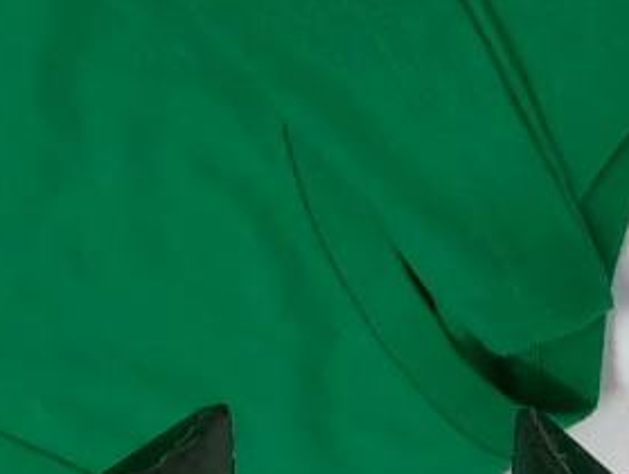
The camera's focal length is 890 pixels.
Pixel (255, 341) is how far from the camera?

Roughly 0.248 m.

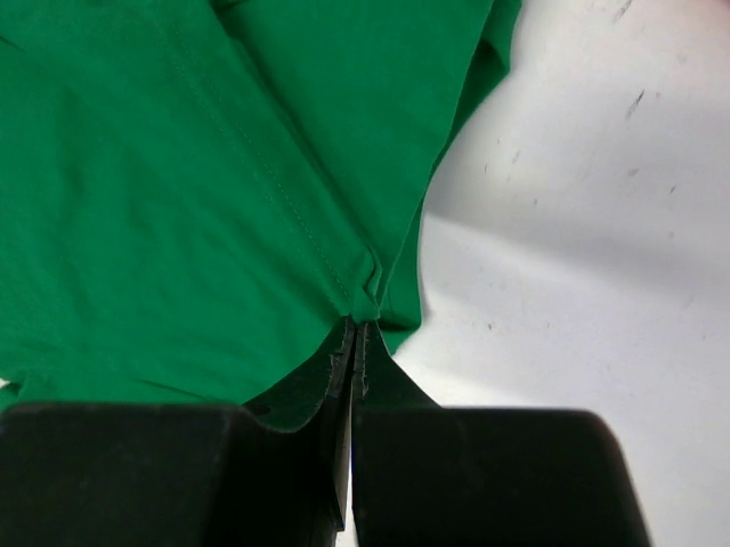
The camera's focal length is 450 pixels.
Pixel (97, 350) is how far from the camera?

Roughly 0.280 m.

